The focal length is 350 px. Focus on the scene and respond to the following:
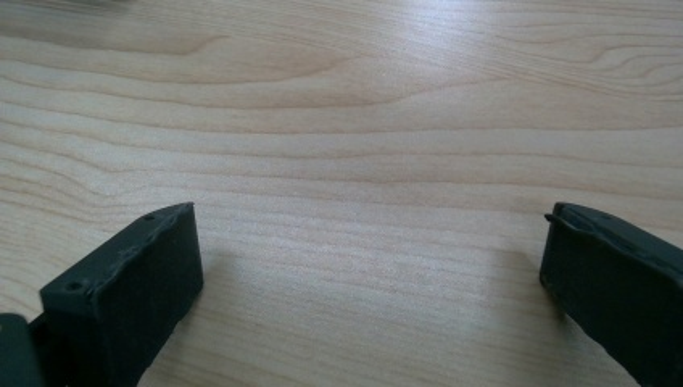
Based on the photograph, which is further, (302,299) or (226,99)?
(226,99)

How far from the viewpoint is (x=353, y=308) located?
93 millimetres

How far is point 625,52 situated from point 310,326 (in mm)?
157

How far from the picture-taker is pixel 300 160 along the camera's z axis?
11.4 cm

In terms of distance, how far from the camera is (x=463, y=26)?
143 mm

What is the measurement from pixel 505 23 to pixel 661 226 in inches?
3.70

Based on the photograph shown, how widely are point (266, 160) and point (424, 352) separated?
0.073 m

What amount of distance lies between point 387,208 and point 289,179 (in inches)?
1.26

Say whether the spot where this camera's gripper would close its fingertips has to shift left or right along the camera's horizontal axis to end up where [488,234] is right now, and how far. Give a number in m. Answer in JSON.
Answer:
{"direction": "right", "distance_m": 0.035}

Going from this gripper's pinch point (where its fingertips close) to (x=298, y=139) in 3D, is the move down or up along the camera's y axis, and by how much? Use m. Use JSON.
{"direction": "up", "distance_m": 0.025}

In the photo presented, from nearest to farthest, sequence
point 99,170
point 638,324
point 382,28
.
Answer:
point 638,324 < point 99,170 < point 382,28

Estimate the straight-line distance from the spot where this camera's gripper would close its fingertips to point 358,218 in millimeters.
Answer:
8

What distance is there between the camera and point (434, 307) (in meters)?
0.093

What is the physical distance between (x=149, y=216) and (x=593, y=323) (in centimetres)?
9.5

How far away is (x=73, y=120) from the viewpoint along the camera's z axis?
0.398ft

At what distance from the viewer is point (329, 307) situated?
0.093 meters

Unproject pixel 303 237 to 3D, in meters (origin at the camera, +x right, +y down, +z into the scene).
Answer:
(-0.011, 0.013, 0.102)

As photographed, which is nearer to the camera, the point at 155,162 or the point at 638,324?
the point at 638,324

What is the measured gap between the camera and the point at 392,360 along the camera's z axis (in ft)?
0.288

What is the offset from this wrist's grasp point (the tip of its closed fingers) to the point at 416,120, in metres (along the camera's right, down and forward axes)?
(0.017, -0.032, 0.009)

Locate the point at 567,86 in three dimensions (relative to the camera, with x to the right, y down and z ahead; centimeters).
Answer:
(8.4, -4.0, 12.9)

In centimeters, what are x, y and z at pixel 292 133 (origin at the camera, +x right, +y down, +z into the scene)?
(-1.6, -2.0, 11.9)

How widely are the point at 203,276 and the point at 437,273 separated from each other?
0.213 feet

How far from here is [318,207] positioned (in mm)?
107

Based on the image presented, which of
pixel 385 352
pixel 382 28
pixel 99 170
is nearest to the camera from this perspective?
pixel 385 352

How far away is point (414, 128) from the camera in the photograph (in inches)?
4.72

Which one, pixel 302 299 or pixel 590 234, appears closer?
pixel 590 234
